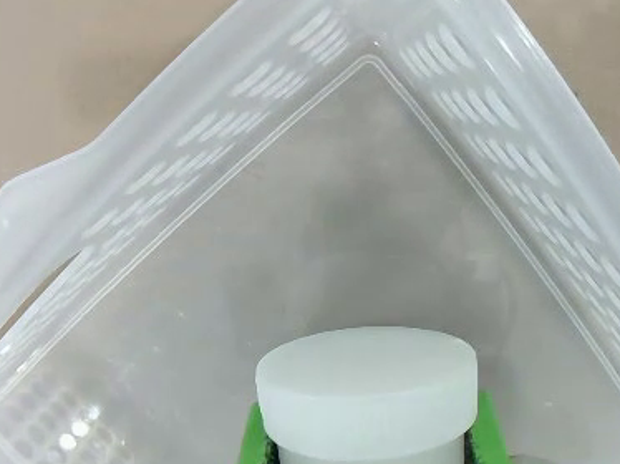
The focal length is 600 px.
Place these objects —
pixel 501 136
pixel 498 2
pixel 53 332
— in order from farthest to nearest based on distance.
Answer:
1. pixel 53 332
2. pixel 501 136
3. pixel 498 2

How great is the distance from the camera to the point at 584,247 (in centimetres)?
10.6

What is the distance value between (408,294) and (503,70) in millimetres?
97

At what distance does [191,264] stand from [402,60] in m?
0.08

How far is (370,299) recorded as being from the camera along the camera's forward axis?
16.7 cm

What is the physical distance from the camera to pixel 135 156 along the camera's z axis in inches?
3.29

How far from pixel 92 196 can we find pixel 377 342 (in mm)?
73

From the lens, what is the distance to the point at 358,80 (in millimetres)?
150

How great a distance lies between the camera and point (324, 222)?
0.16m

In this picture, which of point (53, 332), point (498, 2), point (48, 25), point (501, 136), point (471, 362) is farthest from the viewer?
point (53, 332)

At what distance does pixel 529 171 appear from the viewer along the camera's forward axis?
0.341 feet

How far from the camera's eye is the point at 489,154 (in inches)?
5.03

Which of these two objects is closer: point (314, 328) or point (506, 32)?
point (506, 32)

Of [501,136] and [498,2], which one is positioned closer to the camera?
[498,2]

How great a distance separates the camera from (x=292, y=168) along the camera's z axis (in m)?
0.16

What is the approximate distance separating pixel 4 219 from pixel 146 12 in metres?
0.09

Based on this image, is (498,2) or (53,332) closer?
(498,2)

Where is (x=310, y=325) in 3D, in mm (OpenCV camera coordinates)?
(0, 27, 170)

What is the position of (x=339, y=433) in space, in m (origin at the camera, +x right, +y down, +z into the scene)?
(0.006, 0.040, 0.116)

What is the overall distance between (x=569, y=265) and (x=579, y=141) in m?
0.07

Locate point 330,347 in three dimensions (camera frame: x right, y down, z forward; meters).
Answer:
(0.005, 0.026, 0.133)

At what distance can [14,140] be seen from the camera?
16.2 centimetres

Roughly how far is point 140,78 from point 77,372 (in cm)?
9.4
